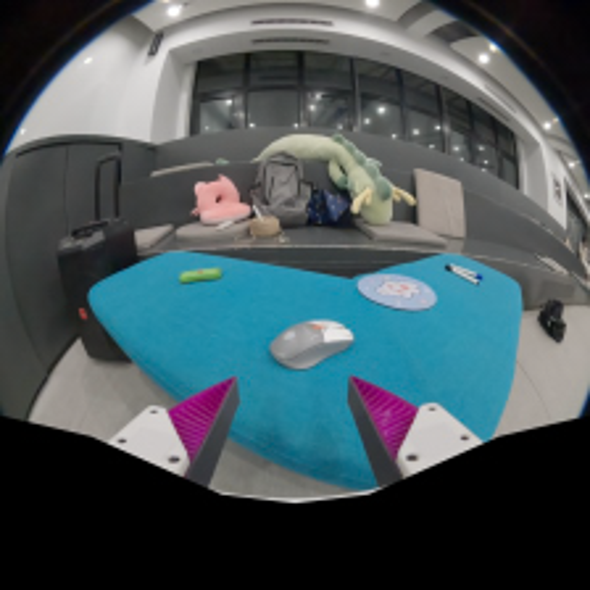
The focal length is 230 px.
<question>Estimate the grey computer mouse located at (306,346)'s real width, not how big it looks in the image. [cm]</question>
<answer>5.6</answer>
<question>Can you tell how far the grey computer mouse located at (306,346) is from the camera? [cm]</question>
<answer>30.4</answer>
